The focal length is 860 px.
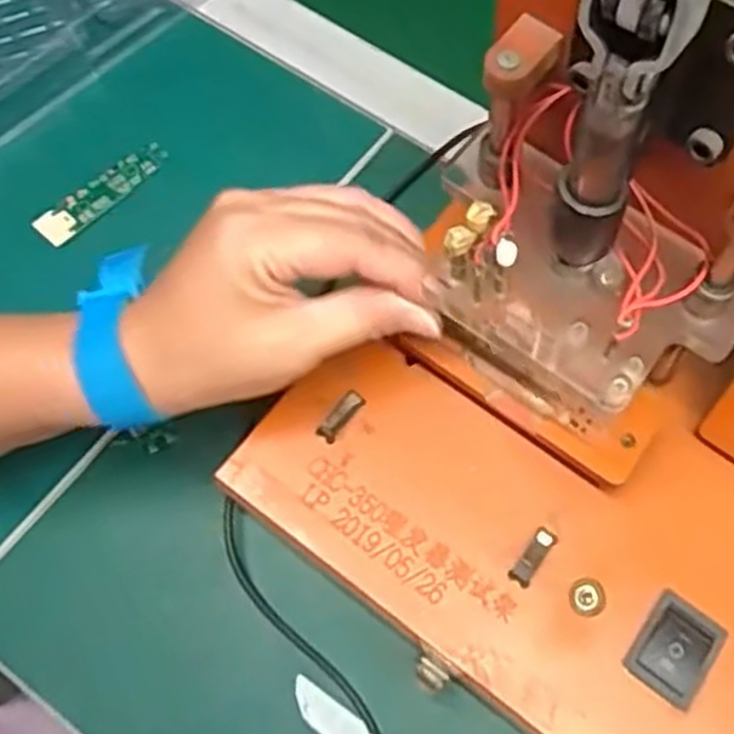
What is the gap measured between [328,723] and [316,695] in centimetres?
1.1

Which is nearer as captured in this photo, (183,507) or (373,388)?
(373,388)

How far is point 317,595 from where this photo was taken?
0.378 metres

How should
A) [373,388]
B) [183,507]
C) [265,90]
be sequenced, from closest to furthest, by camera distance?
[373,388], [183,507], [265,90]

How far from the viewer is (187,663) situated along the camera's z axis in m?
0.377

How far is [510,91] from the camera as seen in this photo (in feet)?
0.833

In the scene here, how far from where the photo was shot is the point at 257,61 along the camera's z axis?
1.587 feet

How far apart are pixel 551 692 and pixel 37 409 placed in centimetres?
21.3

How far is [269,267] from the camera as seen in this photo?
296mm

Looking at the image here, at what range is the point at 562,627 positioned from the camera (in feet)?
1.038

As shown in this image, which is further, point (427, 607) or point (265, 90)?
point (265, 90)

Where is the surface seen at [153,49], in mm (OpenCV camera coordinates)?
(-119, -183, 494)

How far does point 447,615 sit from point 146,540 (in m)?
0.145

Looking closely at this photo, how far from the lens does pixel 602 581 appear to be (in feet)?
1.047

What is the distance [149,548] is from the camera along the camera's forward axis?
0.396 m

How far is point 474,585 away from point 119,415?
0.146 m

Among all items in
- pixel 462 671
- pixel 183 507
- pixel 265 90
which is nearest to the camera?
pixel 462 671

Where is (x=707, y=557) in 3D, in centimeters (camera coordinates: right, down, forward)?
(12.9, 7.0, 31.6)

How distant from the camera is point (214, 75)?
48.4 centimetres

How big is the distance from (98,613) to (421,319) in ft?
0.624

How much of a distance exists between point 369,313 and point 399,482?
0.234 ft

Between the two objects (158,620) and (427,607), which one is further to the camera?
(158,620)

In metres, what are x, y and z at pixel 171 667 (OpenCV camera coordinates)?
(-0.074, 0.118, 0.377)
